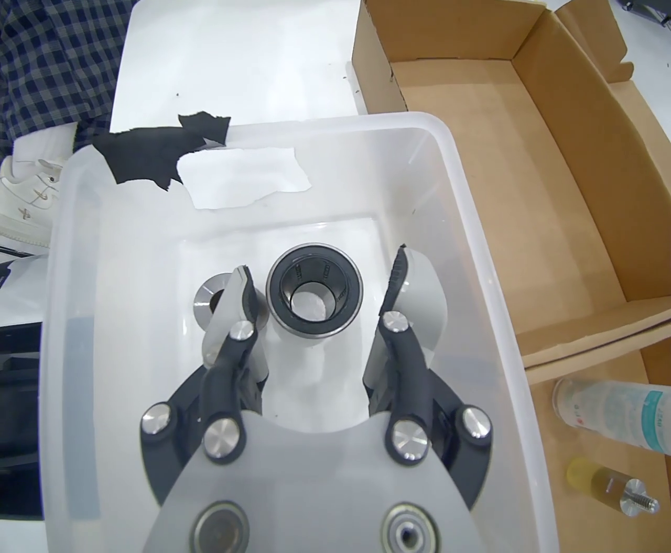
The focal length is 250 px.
[INFO] point x=162, y=100 z distance from camera (millimetres): 248
[INFO] point x=356, y=116 to point x=525, y=139 straight line (millimetres): 242
[INFO] camera depth of point x=418, y=222 (millimetres): 161
[INFO] camera range to point x=275, y=389 (millimetres): 184
[INFO] farther from viewpoint point x=525, y=139 vs point x=356, y=116: point x=525, y=139
[INFO] sensor-to-point x=303, y=170 distance (millimetres): 153
[INFO] measured depth of point x=142, y=223 (millimetres): 173
[INFO] point x=275, y=389 ↔ point x=303, y=170 distance (millimetres): 155
